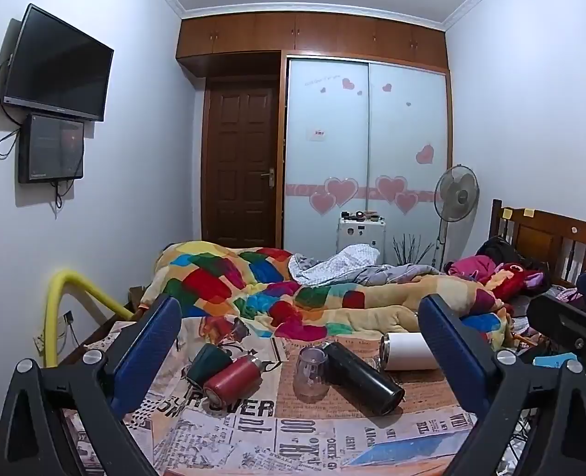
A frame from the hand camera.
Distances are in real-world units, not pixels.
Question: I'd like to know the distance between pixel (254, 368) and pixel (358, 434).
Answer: The distance from pixel (254, 368) to pixel (358, 434) is 23.7 centimeters.

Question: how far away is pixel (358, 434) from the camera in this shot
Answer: Pixel (358, 434) is at a depth of 39.6 centimeters.

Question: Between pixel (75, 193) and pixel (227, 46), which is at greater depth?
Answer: Of the pair pixel (75, 193) and pixel (227, 46), the one farther out is pixel (227, 46).

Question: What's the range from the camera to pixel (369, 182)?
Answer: Seen from the camera, pixel (369, 182) lies at a depth of 235.3 centimeters.

